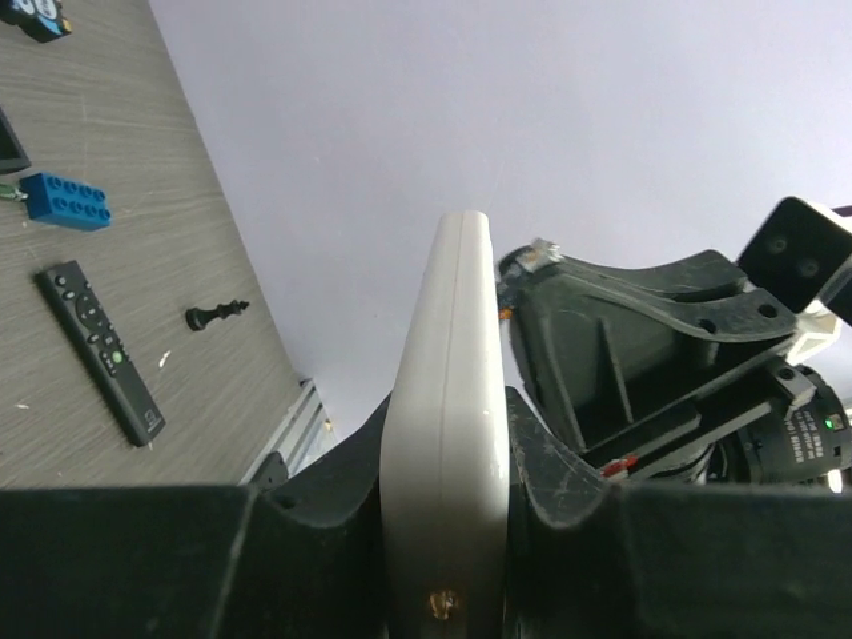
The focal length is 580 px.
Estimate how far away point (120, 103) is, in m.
0.586
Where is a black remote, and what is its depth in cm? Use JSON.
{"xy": [101, 349], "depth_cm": 43.6}
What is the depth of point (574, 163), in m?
0.803
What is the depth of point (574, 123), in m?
0.789
